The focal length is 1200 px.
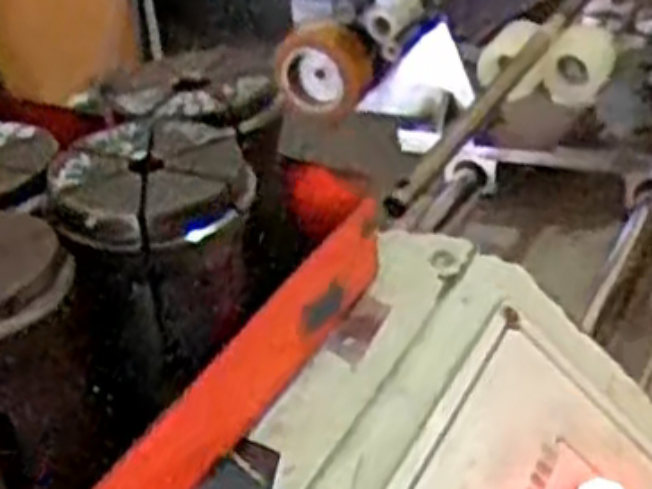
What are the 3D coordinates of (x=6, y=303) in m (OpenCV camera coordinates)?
(-0.098, 0.018, 0.378)

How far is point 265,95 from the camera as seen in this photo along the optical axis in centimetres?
49.1

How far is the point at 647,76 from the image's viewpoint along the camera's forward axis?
154.5 centimetres

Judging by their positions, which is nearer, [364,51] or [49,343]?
[49,343]

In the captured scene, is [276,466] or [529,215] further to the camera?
[529,215]

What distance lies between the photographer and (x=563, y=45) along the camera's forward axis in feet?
4.693

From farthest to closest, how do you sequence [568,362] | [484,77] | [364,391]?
[484,77] > [568,362] > [364,391]

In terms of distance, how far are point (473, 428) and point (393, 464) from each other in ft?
0.161

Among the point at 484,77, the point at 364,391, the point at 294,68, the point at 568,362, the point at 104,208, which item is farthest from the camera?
the point at 294,68

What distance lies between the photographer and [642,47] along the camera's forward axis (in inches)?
59.88

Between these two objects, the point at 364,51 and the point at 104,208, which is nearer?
the point at 104,208

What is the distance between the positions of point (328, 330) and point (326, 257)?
3.2cm

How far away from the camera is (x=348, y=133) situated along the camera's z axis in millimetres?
1575

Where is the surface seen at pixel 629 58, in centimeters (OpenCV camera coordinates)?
(39.4, -24.2, 153.0)

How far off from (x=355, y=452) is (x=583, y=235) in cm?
126.8

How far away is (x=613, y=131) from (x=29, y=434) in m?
1.279

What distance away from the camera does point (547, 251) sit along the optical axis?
1.703m

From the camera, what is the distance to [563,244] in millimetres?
1667

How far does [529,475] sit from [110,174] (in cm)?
20.9

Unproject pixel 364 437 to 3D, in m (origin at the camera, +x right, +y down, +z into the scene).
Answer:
(0.015, 0.073, 0.454)

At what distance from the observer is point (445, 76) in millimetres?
1677

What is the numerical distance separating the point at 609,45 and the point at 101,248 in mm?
1212

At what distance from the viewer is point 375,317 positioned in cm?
52.2
